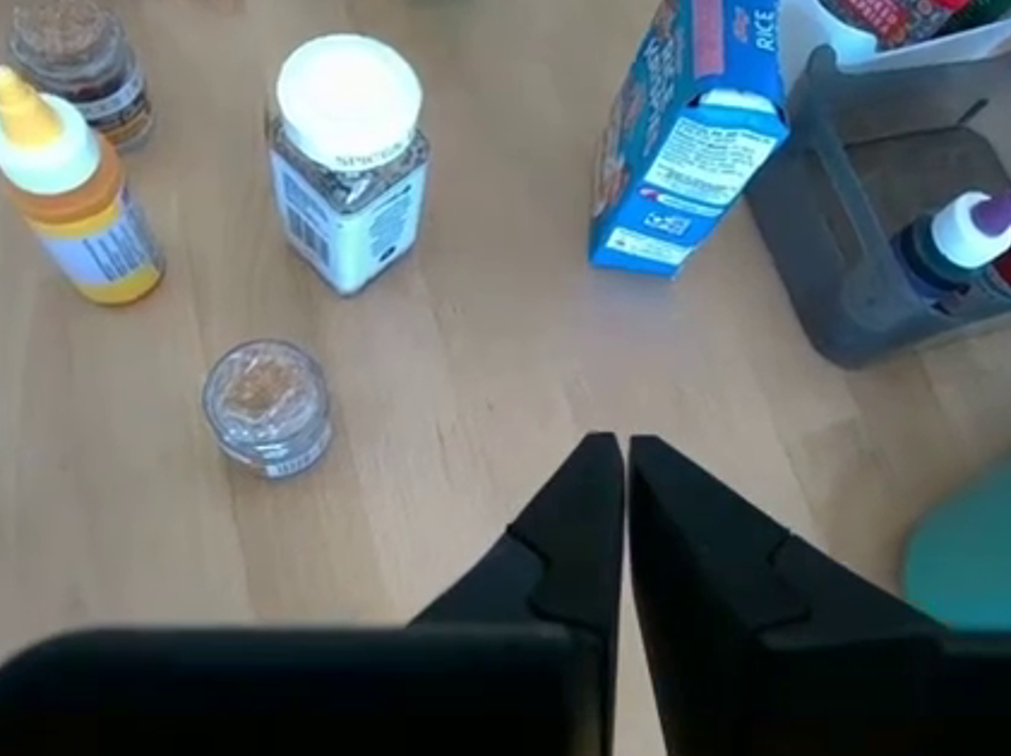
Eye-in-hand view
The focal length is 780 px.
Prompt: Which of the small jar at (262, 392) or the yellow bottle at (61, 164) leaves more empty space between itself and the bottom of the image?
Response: The yellow bottle

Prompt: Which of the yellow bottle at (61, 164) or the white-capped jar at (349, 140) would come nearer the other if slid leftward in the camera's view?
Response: The white-capped jar

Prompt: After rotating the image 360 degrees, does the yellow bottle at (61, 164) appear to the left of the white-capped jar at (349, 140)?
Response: Yes

